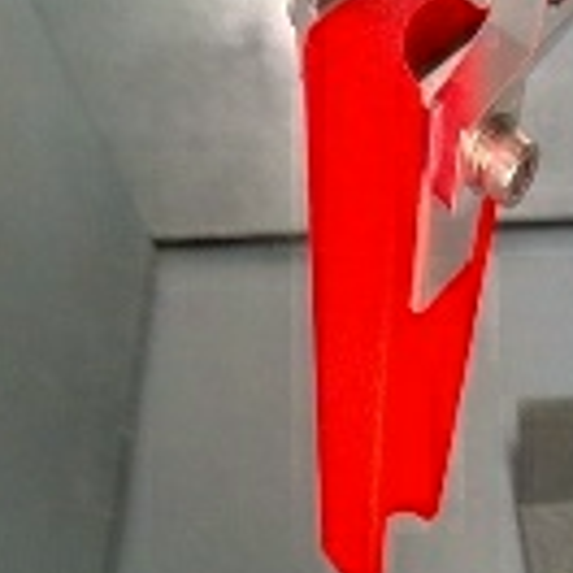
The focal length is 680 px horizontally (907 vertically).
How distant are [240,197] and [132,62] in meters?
0.09

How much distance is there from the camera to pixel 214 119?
43.1cm

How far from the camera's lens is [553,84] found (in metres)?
0.41

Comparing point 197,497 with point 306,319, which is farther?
point 306,319

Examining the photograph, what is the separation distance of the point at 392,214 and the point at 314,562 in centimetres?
21.6

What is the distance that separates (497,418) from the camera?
0.36m

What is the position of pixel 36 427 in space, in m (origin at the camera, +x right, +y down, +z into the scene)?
(-0.119, 0.051, 0.333)

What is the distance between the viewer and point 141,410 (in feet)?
1.26

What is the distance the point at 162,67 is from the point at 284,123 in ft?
0.26

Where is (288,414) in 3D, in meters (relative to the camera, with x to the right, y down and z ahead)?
(0.002, 0.053, 0.375)

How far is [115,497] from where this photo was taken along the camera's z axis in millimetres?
350

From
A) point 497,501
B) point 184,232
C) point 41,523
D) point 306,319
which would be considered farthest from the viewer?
point 184,232

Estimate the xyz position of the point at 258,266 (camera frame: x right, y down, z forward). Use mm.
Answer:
(-17, -9, 432)

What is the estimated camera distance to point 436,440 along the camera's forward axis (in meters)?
0.21

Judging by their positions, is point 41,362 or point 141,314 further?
point 141,314

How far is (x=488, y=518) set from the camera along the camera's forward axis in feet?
1.09

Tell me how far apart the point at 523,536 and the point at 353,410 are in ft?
0.59

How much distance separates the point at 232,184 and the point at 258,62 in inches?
2.26

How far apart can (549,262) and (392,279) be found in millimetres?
291

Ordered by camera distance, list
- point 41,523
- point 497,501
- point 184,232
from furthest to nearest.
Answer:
point 184,232
point 497,501
point 41,523

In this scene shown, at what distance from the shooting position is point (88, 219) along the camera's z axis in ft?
1.33

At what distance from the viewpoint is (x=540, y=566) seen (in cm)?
31.1

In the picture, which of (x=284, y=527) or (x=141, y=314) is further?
(x=141, y=314)
